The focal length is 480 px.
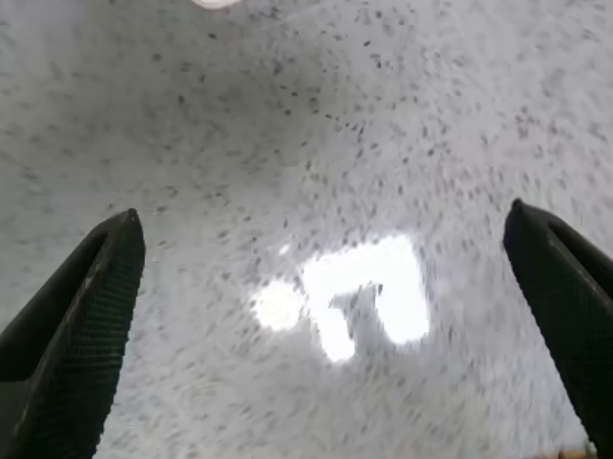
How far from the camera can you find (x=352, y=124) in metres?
0.25

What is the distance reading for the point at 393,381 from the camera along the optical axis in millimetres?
274

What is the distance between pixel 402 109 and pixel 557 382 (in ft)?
0.61

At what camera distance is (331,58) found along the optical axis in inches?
9.40

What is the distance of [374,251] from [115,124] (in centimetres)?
14.8

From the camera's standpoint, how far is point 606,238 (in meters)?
0.27

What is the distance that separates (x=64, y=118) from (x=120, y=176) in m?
0.04

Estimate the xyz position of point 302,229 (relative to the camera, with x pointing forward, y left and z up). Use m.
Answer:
(0.252, 0.002, 0.000)

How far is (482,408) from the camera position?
0.28m

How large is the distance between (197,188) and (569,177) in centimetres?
19.9

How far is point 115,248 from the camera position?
0.10 m

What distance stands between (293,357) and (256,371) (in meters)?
0.02

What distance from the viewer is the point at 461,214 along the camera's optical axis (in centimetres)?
26.0

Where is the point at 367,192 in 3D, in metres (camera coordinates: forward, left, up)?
(0.252, -0.032, 0.019)

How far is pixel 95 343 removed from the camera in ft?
0.28

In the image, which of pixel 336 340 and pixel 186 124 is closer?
pixel 186 124

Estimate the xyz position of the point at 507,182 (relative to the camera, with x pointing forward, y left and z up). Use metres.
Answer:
(0.259, -0.107, 0.025)

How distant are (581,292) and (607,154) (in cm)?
21.1

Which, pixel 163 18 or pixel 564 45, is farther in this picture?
pixel 564 45

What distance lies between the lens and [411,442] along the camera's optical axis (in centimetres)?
28.3

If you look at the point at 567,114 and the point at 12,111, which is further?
the point at 567,114
